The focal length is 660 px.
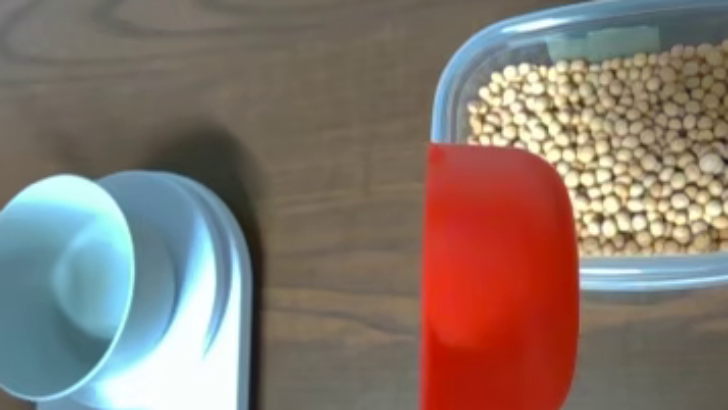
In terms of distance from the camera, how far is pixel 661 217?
264mm

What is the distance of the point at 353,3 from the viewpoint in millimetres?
421

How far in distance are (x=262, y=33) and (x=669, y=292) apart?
0.298m

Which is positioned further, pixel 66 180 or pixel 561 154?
pixel 66 180

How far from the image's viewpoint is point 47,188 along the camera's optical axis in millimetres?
375

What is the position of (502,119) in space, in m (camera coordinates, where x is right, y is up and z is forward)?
(0.064, 0.039, 0.305)

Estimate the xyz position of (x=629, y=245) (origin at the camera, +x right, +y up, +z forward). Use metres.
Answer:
(0.110, -0.017, 0.265)

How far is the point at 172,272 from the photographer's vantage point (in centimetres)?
37.4

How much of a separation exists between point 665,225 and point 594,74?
0.078 metres

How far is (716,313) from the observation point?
293 millimetres

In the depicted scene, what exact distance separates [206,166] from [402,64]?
144mm

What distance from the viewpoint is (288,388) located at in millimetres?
379

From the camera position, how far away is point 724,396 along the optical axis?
28.3cm

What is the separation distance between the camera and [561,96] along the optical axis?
0.982 ft

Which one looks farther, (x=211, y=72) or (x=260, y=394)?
(x=211, y=72)

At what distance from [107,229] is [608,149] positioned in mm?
286

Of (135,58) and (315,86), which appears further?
(135,58)
